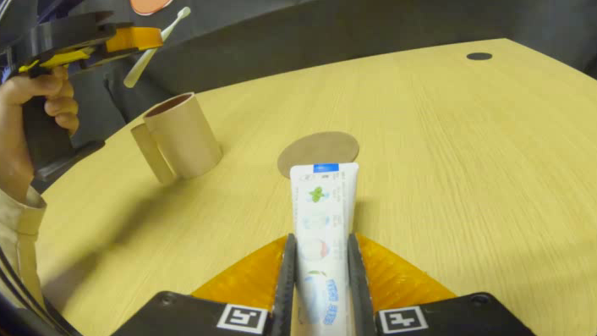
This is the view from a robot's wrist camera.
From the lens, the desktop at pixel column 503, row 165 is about 18.3 cm away.
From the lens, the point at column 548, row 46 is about 38.3 cm away.
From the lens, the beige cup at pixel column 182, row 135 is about 30.6 cm away.
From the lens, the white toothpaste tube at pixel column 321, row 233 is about 13.8 cm away.
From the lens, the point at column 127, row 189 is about 36.4 cm away.
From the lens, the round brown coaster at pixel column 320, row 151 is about 30.0 cm away.
